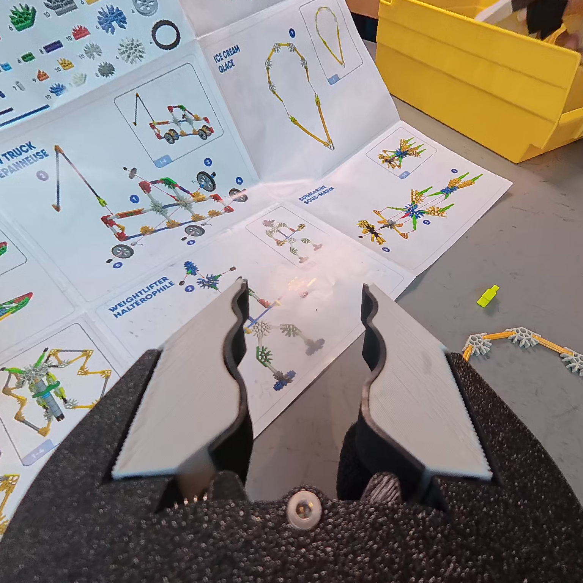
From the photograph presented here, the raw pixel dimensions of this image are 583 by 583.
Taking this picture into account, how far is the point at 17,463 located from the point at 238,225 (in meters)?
0.209

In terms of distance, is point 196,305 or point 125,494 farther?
point 196,305

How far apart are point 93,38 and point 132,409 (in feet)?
0.869

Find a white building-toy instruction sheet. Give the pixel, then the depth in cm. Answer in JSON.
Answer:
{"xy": [181, 149], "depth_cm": 27.8}

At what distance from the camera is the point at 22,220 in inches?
9.57

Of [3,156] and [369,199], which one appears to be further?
[369,199]

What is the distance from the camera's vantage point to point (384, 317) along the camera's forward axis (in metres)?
0.107

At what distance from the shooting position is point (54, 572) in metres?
0.047

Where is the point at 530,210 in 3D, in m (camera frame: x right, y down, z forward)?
(0.238, -0.079, 0.297)

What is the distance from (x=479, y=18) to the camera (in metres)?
0.383

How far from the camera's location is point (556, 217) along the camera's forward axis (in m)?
0.289

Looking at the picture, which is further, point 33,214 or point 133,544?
point 33,214

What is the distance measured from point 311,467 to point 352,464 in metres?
0.022

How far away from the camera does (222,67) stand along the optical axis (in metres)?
0.274

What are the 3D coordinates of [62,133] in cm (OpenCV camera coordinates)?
(-16.3, -11.2, 24.1)

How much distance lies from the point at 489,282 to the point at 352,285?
0.367ft

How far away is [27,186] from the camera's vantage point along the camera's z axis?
24.2cm

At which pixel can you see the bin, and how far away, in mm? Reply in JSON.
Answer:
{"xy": [458, 70], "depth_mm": 370}

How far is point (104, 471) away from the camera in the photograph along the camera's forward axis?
0.200ft
